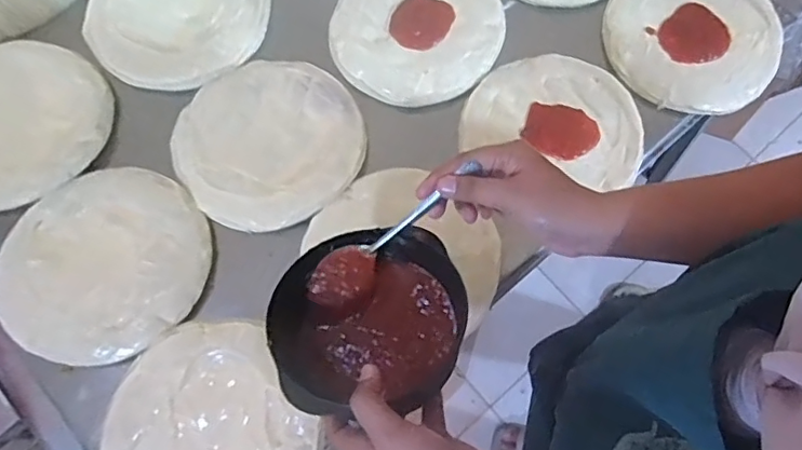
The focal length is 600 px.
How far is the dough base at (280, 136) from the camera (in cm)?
65.4
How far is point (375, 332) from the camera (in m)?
0.416
